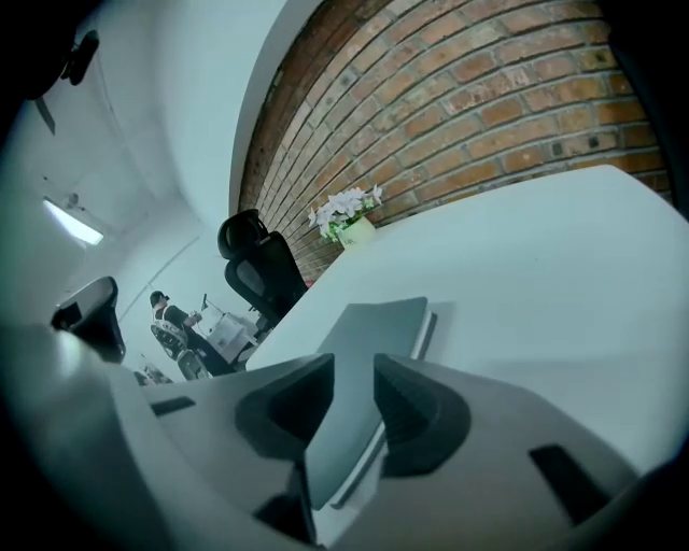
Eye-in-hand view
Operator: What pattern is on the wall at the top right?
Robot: Rows of reddish-brown bricks
Operator: How far away does pixel (439, 152) sit from the point where this was shot? A rough figure will do. Tell me briefly.
Robot: Close to 333 mm.
Operator: What's the range from the camera to the book seen at (371, 328)? A rough figure will do. Tell me briefly.
Robot: Roughly 197 mm.
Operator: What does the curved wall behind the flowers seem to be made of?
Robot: It seems to be made of brick and mortar.
Operator: Say which is nearer to the lens: pixel (241, 350) or pixel (283, 255). Tell me briefly.
Robot: Pixel (283, 255).
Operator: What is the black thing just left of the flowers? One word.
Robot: Chair
Operator: Of pixel (381, 223) and pixel (390, 232), which lies nearer to the camera? Tell me briefly.
Robot: I'd say pixel (390, 232).
